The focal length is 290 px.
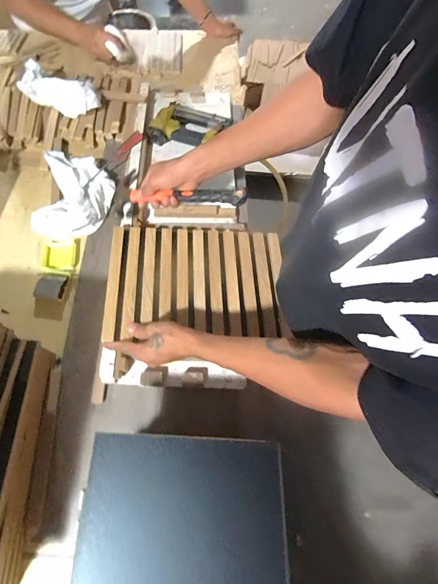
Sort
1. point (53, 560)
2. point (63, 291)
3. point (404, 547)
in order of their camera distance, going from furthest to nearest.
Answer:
point (404, 547)
point (63, 291)
point (53, 560)

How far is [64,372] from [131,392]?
0.428 feet

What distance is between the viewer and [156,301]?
0.514 metres

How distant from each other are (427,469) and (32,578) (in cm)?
54.3

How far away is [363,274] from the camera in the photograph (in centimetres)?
23.7

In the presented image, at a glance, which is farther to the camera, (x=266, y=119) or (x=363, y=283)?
(x=266, y=119)

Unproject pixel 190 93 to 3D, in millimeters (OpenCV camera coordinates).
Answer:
(-86, -563, 800)

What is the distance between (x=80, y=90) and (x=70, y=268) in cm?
46.2

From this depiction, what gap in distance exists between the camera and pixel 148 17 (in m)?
1.591

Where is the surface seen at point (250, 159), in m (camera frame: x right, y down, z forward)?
(0.047, -0.211, 0.464)

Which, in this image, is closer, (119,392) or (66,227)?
(119,392)

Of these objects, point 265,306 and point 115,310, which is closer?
point 115,310

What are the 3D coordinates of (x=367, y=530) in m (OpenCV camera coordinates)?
(0.519, 0.850, 1.108)

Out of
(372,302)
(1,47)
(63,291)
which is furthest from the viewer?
(1,47)

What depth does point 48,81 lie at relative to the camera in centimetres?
67.3

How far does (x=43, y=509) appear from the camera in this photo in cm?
42.7

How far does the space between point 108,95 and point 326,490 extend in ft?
5.314

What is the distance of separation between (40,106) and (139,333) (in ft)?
2.330

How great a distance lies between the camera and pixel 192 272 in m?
0.554

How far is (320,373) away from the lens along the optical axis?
33.4cm

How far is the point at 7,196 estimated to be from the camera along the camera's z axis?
0.663 m

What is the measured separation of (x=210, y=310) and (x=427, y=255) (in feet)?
1.213

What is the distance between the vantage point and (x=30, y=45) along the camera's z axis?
2.843 feet
